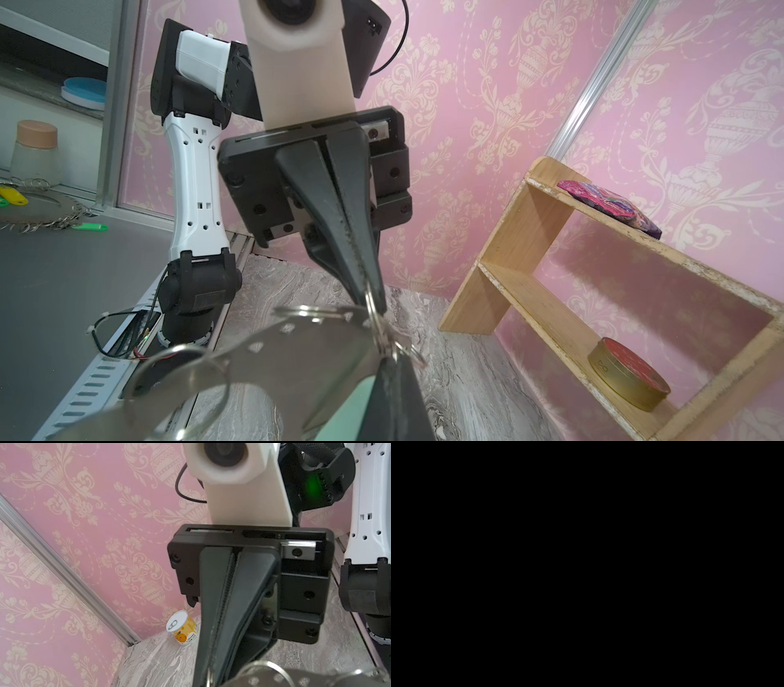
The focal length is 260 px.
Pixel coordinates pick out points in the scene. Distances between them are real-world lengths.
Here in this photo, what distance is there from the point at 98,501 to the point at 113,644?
1.537ft

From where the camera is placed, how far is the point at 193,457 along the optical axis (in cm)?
11.8

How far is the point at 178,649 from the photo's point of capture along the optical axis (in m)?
0.763

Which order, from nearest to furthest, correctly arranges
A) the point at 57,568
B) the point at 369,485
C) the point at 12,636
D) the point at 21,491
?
the point at 369,485, the point at 12,636, the point at 21,491, the point at 57,568

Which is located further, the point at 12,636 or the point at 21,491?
the point at 21,491

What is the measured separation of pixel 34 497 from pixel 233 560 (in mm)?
796

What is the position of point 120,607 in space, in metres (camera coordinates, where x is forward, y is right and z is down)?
(0.945, -0.265, 0.144)

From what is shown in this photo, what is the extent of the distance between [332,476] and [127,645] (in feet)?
3.003

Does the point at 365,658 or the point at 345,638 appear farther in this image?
the point at 345,638

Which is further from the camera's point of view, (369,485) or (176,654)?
(176,654)

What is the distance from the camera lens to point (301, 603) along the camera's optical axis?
0.531ft

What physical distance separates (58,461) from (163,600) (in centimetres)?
47.6

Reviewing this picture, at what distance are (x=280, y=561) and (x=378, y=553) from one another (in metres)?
0.304

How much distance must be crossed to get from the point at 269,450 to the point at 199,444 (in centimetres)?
3.2

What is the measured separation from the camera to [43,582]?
0.817 m

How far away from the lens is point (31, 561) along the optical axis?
31.94 inches

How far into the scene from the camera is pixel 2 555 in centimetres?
74.5

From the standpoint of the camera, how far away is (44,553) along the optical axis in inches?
32.70

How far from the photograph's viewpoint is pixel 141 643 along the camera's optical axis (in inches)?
36.07

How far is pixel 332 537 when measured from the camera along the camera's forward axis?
0.149 metres

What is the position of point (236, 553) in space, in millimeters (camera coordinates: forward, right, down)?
(153, 24, -6)

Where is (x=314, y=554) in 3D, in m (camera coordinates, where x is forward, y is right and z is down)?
(0.152, 0.070, -0.005)

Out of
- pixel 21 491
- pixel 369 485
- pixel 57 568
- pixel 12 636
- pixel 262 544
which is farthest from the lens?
pixel 57 568
